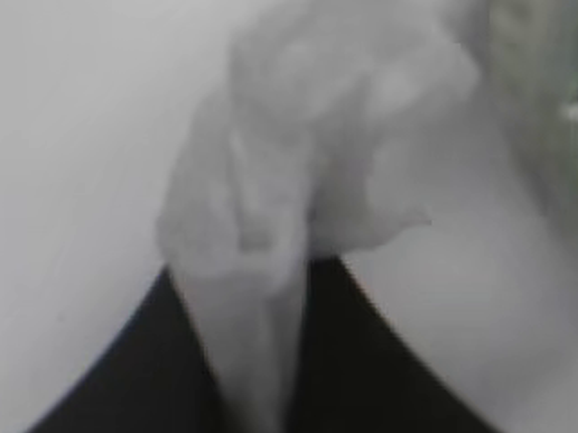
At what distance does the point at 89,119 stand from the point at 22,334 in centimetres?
6.5

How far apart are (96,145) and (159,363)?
15.8cm

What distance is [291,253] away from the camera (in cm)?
10.4

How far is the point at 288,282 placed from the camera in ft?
0.322

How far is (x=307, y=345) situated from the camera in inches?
3.45

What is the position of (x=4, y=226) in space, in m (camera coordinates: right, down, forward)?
(-0.077, 0.003, 0.242)

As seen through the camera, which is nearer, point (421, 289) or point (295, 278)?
point (295, 278)

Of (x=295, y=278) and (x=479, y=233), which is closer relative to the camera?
(x=295, y=278)

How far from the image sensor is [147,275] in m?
0.243

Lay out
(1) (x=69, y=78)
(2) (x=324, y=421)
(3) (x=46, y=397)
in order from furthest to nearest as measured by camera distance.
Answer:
1. (3) (x=46, y=397)
2. (1) (x=69, y=78)
3. (2) (x=324, y=421)

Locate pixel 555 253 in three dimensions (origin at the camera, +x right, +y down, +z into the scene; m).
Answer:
(0.069, 0.009, 0.236)

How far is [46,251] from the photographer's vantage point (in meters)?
0.243

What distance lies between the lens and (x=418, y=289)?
0.791 ft

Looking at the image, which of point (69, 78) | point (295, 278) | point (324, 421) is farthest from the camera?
point (69, 78)

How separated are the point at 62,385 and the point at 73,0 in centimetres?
10.7

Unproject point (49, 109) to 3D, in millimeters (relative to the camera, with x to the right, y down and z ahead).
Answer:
(-63, -28, 231)

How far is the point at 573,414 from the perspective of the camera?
0.818ft

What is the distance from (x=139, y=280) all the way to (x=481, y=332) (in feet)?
0.303

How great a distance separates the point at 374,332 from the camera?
0.294 ft

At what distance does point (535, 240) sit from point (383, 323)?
6.12 inches

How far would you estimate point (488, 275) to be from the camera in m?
0.239

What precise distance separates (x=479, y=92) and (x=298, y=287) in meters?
0.141

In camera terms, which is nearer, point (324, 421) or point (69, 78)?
point (324, 421)
